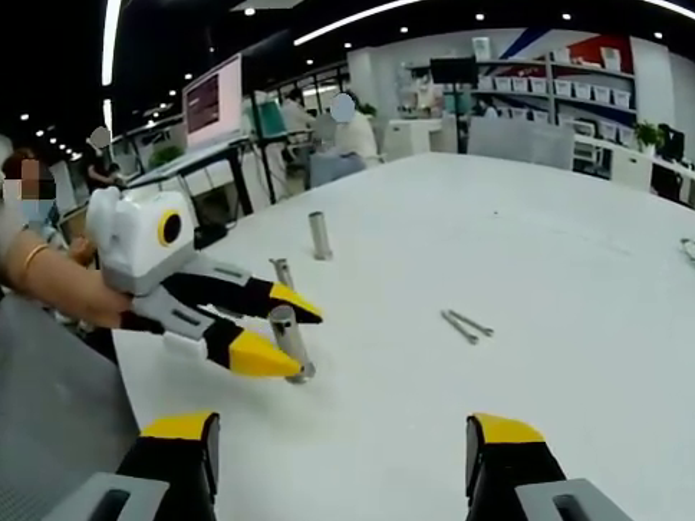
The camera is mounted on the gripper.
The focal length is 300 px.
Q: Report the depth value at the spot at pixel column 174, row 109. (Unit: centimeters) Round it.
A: 446 centimeters
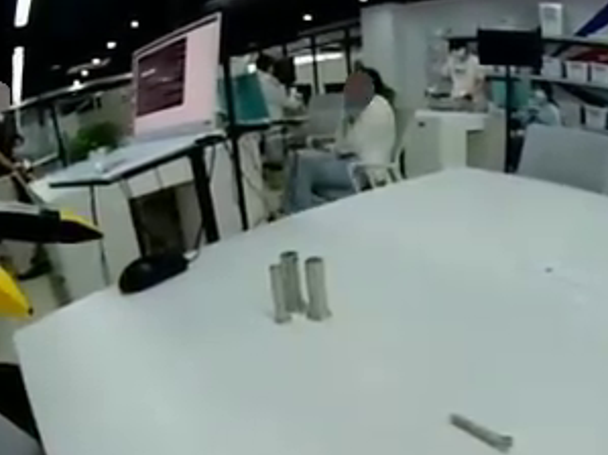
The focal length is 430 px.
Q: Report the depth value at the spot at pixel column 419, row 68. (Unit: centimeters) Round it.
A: 552 centimeters
